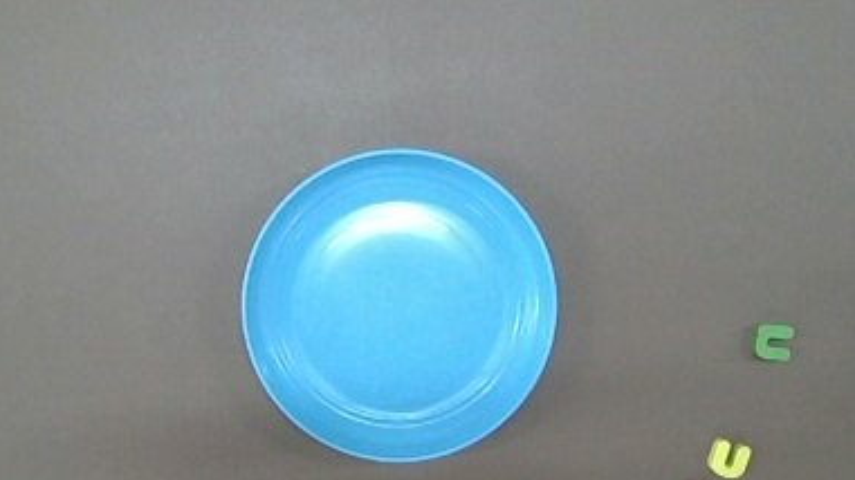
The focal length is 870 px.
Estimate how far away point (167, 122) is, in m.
0.558
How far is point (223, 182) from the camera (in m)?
0.562
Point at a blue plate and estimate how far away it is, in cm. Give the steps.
Position in the image: (400, 292)
Edges: (243, 306), (555, 306)
Size in pixels = 555 − 243 = 312 px
True size ≈ 19.6 cm
Depth = focal length × true size / size in pixels = 870 × 19.6 / 312 = 54.7 cm
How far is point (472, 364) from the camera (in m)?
0.566
